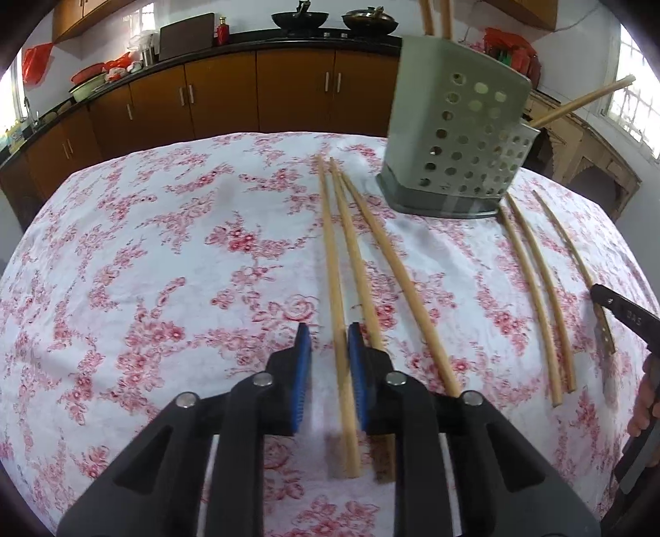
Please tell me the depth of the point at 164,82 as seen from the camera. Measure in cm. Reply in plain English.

From where the picture was taken, the point at 164,82 is about 83.2cm away.

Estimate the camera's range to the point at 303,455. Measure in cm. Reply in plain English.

The z-distance from the camera to the point at 303,455 is 9.2cm.

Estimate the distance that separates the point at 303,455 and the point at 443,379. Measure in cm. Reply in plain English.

A string stretched from the point at 303,455 to the point at 443,379 would measure 8.1cm.

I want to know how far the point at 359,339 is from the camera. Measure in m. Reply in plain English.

Along the camera's viewing axis, the point at 359,339 is 0.107m out.

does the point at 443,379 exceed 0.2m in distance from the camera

No

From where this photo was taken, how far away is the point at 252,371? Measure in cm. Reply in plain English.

In camera coordinates, the point at 252,371 has a depth of 11.6cm.

